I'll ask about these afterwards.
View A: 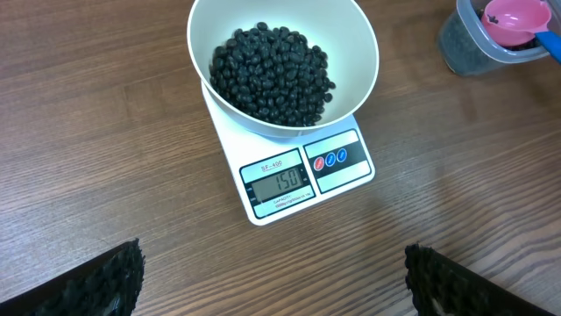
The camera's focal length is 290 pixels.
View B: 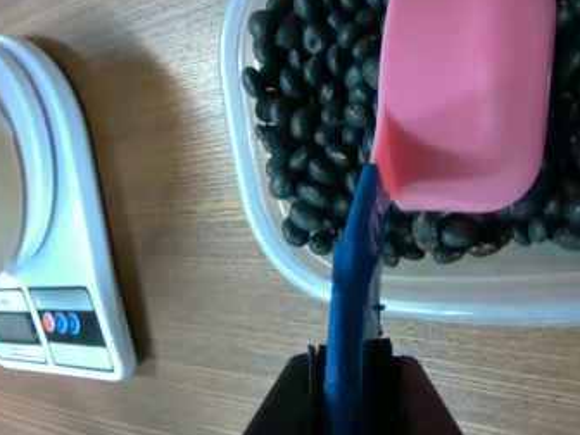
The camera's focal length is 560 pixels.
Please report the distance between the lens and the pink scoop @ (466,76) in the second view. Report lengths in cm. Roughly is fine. 12 cm
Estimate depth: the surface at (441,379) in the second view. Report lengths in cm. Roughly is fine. 24 cm
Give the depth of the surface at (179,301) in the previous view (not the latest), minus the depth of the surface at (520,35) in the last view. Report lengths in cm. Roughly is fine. 14 cm
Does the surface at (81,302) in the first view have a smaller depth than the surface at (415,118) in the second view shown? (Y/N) Y
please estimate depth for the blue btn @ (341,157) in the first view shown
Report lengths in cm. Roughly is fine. 31 cm
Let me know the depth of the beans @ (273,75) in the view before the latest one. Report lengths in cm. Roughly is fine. 28 cm
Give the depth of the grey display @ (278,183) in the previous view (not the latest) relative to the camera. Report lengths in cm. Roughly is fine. 29 cm
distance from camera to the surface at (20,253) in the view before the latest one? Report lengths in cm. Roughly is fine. 25 cm
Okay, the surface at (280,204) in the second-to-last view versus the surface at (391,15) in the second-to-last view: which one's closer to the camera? The surface at (280,204) in the second-to-last view
